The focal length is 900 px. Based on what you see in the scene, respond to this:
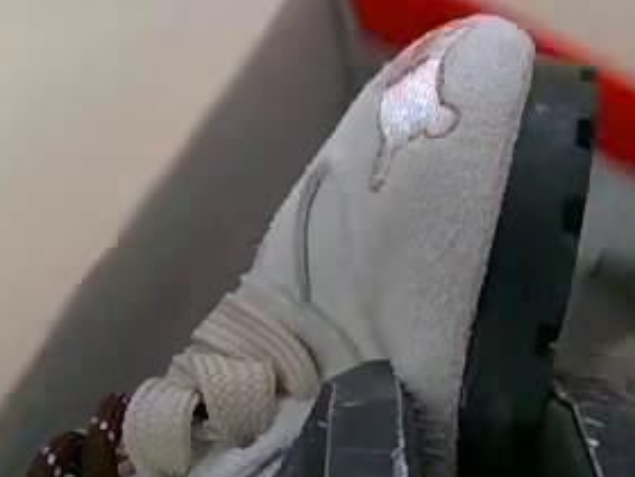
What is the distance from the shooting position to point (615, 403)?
81 millimetres

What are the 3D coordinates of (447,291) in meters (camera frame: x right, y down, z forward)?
(0.013, 0.006, 0.091)

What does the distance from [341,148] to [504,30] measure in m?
0.024

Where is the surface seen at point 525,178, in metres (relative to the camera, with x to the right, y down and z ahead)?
(0.021, -0.006, 0.092)

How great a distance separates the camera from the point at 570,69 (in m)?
0.098

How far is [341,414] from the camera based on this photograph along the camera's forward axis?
8.4 centimetres

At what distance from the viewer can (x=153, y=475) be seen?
11.3 centimetres

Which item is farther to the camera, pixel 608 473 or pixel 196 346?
pixel 196 346

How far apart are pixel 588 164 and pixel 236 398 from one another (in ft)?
0.167

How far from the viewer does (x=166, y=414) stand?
11.4 centimetres

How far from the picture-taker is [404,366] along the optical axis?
92 mm

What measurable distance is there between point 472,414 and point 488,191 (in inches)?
0.90

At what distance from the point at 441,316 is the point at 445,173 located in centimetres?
1.6

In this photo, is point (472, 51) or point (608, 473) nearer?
point (608, 473)

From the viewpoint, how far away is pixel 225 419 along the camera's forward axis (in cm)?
11.2

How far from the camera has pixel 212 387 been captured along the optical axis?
0.113m

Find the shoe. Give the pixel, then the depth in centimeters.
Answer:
(366, 291), 10.4 centimeters
